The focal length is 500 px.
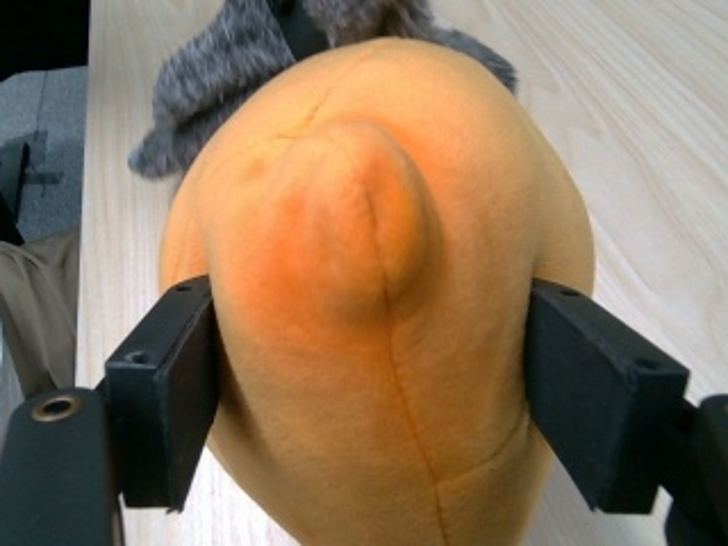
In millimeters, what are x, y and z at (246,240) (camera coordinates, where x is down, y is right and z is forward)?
(-5, -18, 74)

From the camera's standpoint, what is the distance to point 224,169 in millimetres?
81

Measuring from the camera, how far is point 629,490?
71mm

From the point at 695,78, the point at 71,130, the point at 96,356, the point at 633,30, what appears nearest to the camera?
the point at 96,356

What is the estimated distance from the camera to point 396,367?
7.8cm

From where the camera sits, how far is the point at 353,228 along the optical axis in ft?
0.223

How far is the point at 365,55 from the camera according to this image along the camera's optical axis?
3.53 inches

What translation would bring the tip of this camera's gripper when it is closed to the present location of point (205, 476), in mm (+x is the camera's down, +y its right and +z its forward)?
(65, -55, 57)

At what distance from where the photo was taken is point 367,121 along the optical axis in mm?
78

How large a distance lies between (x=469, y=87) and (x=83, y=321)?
0.640 feet

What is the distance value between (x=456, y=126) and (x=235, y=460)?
71 millimetres

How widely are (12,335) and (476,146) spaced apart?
332 mm

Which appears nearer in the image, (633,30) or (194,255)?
(194,255)

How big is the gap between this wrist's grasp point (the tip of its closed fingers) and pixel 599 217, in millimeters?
155

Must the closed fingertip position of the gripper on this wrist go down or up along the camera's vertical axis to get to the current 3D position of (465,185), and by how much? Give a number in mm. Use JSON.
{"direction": "up", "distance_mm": 20}

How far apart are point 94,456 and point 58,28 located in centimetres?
140.6

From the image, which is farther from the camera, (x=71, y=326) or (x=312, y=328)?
(x=71, y=326)

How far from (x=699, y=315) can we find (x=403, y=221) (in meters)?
0.176

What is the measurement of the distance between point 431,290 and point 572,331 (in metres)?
0.024

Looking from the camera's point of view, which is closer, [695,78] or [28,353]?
[695,78]

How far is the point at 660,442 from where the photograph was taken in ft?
0.224

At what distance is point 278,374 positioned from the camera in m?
0.078

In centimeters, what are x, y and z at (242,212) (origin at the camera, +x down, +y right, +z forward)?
(-0.9, -1.9, 7.5)

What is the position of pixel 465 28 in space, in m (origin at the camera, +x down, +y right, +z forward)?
(-0.152, 0.062, 0.312)

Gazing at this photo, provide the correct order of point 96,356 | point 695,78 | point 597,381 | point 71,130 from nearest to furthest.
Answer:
point 597,381
point 96,356
point 695,78
point 71,130

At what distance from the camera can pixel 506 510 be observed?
0.091 m

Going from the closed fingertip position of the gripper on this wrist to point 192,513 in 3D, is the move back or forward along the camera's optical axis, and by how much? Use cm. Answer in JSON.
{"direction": "forward", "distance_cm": 5.1}
